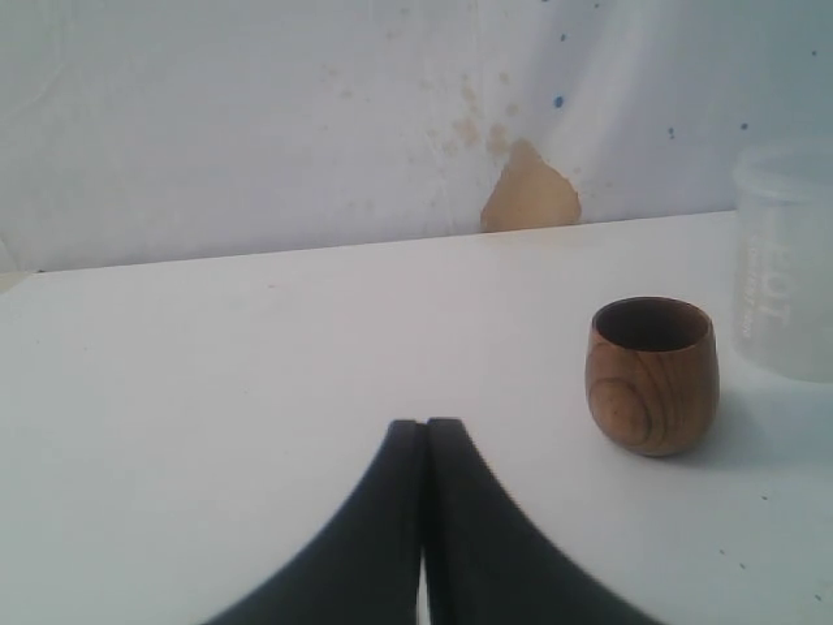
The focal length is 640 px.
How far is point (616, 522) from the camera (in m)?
0.346
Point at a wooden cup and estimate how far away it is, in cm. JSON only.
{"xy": [651, 375], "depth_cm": 34.8}
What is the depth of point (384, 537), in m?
0.077
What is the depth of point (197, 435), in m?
0.459
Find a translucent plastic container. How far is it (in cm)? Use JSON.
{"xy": [785, 261], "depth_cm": 40.6}
